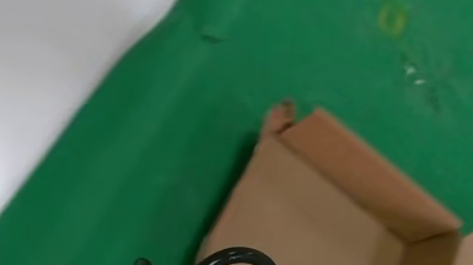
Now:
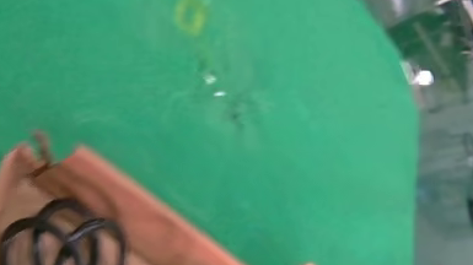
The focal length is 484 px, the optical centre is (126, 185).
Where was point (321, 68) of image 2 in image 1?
out of view
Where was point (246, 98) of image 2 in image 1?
[444, 85]
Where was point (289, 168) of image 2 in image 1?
out of view
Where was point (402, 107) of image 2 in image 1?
out of view
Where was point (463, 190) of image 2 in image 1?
out of view
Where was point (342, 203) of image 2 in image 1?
out of view
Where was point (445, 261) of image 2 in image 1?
out of view
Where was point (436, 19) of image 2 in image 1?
out of view
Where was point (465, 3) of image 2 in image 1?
out of view
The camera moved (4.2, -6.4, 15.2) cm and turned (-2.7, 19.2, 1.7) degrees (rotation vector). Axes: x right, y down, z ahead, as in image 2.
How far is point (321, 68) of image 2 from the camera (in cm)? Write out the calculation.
Match in image 1: out of view, so can't triangulate
Estimated depth ≈ 58.4 cm
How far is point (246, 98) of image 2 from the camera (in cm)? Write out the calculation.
Match in image 1: (444, 85)
Lens distortion: small
Without the rotation = (444, 85) rotated by (2.7, -19.2, -1.7) degrees = (247, 70)
Shift in y = 70 - 98 = -28 px
Pixels from centre = 70 - 185 = -115 px
Depth = (focal length * move down - pixels from centre * move ahead) / shift = (484 * (-6.4) - (-115) * 15.2) / (-28) = (-3097.6 - (-1748)) / (-28) = -1349.6 / (-28) = 48.2 cm
